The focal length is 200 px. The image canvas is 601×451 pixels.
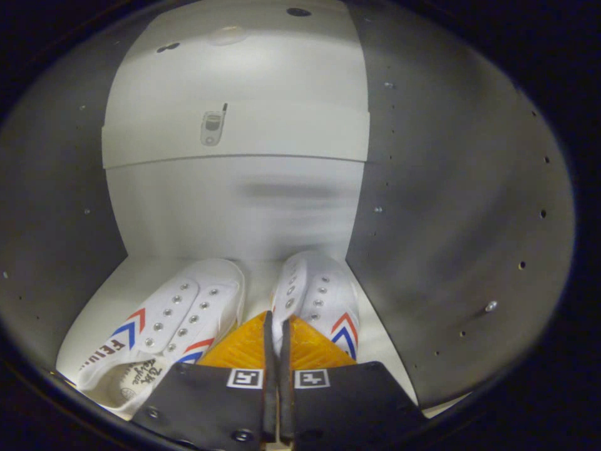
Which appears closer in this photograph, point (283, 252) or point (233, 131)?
point (233, 131)

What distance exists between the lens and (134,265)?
8.89 inches

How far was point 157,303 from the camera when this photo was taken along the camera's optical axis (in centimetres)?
13.2

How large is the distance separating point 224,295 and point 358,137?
243 millimetres

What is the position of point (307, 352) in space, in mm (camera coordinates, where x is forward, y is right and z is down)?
(86, 6, 75)

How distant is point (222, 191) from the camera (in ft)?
0.739

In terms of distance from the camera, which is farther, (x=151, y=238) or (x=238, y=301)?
(x=151, y=238)

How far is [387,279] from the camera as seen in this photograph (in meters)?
0.186

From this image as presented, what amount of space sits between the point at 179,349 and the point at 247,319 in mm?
93

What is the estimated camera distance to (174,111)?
16.8cm

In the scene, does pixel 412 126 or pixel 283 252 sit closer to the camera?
pixel 412 126

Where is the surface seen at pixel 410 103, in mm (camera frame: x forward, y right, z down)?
(128, 99, -121)

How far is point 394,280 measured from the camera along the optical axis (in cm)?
17.5

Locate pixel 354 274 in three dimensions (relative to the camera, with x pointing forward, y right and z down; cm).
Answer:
(26.6, 7.5, 7.6)

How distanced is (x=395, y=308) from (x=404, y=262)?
0.172ft

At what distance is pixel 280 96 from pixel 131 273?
1.071 feet

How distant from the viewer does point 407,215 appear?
0.161 m

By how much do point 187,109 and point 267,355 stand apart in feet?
0.884

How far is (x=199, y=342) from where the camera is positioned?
0.105 meters

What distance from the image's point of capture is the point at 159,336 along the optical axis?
0.100 meters

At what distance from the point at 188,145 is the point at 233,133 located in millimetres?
54
